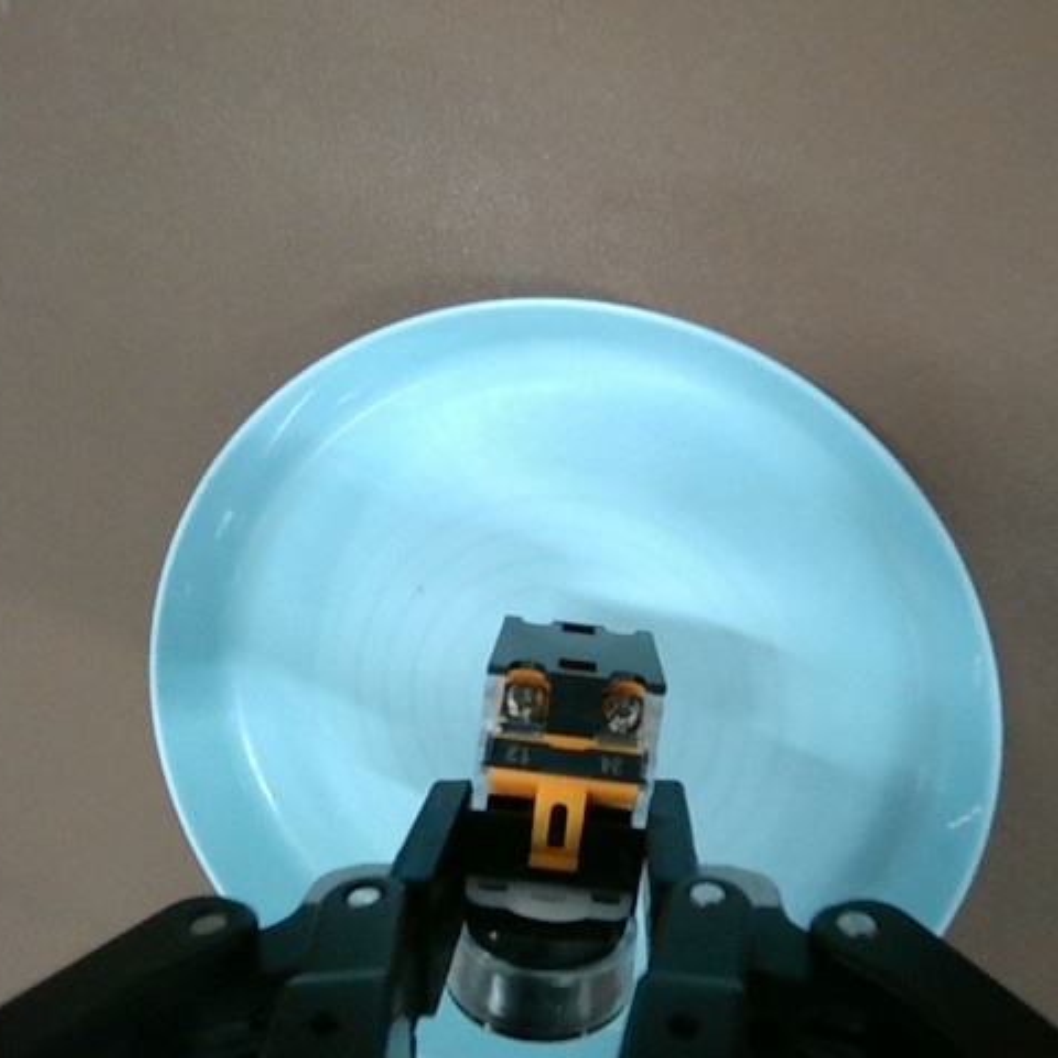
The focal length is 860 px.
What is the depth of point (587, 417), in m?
0.18
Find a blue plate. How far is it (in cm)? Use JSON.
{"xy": [541, 461], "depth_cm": 18.2}
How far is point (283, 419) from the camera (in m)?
0.18
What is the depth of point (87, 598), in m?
0.22
